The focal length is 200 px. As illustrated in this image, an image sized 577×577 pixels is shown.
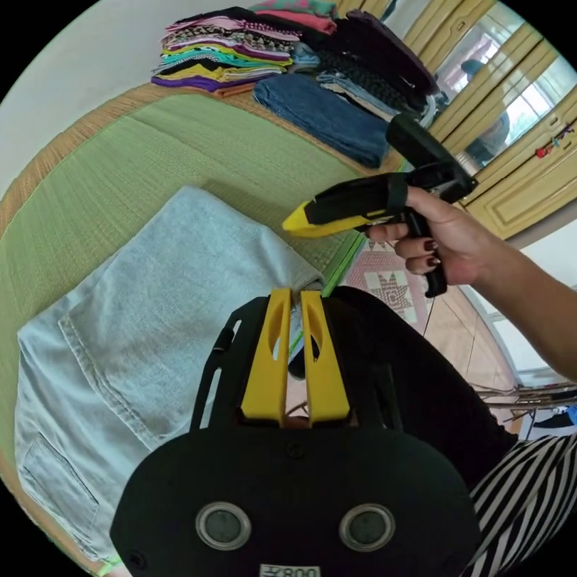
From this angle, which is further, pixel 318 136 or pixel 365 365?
pixel 318 136

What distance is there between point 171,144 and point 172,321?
14.41 inches

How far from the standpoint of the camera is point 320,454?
0.043 metres

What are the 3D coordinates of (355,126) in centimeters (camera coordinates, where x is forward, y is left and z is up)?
(40.8, -16.6, 42.6)

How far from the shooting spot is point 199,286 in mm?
207

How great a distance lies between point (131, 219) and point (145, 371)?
211mm

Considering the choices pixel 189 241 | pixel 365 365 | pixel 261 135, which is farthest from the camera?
pixel 261 135

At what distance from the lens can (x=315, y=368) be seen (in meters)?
0.076

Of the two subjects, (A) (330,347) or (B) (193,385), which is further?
(B) (193,385)

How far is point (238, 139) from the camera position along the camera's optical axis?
1.118 feet

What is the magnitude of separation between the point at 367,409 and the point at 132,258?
27.5cm

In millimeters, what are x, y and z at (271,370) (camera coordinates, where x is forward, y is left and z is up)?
(75, 7, -32)

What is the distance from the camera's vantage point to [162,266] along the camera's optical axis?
0.207 metres

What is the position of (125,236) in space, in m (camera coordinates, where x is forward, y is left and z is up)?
(0.218, 0.224, 0.074)

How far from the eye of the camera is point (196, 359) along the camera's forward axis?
7.08 inches

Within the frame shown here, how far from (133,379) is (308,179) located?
0.383 m

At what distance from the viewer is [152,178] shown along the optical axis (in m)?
0.268

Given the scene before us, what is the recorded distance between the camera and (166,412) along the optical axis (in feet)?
0.501

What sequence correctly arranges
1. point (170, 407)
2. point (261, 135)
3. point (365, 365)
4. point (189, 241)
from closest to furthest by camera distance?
point (365, 365) → point (170, 407) → point (189, 241) → point (261, 135)

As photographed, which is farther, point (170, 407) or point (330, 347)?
point (170, 407)

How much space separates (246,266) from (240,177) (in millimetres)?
180

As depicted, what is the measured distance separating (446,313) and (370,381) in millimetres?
1657

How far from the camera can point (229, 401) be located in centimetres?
6.3
